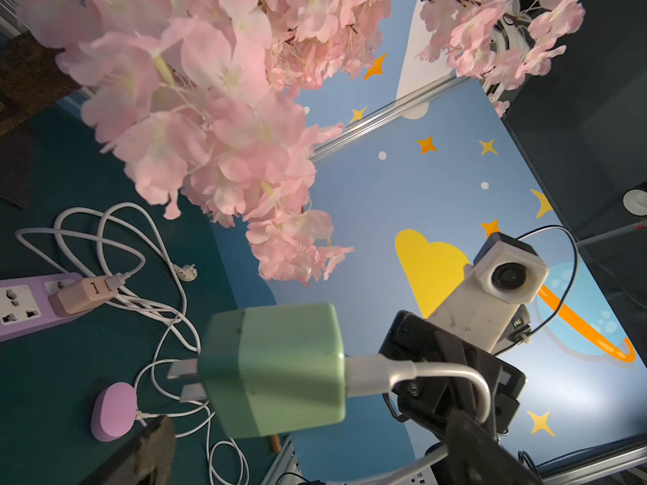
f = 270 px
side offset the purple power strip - 27.8 centimeters to the left.
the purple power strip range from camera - 24.4 centimeters.
